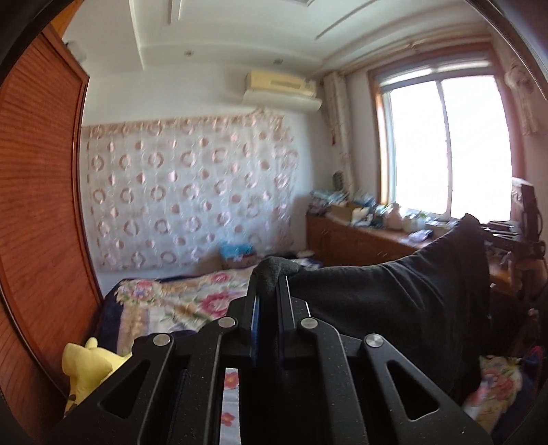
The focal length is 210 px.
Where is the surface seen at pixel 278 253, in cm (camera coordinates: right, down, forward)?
(8.2, 24.4, 222.7)

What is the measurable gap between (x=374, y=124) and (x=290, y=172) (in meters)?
1.02

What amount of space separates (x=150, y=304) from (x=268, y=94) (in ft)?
6.46

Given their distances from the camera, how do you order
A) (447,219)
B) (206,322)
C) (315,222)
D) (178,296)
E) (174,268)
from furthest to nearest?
(315,222) > (174,268) > (447,219) > (178,296) > (206,322)

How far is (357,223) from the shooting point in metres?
1.75

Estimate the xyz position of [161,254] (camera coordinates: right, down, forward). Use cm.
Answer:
(-103.7, 22.7, 181.8)

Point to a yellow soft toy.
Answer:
[90,366]

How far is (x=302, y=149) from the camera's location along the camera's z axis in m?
2.18

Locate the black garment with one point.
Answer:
(394, 301)

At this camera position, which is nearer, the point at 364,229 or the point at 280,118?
the point at 364,229

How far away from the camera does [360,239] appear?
1665mm

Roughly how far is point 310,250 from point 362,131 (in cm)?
141.3

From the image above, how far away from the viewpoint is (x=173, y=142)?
5.457 ft

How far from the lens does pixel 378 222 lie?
1740 millimetres

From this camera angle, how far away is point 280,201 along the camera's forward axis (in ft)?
7.13

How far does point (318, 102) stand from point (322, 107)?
0.720 feet

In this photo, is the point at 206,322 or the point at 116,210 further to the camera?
the point at 116,210

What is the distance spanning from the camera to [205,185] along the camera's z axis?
1875 millimetres

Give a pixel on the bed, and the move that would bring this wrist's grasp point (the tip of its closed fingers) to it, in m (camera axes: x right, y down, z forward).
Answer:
(178,301), offset (-0.506, 0.359, 0.912)

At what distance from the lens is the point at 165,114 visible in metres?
1.57
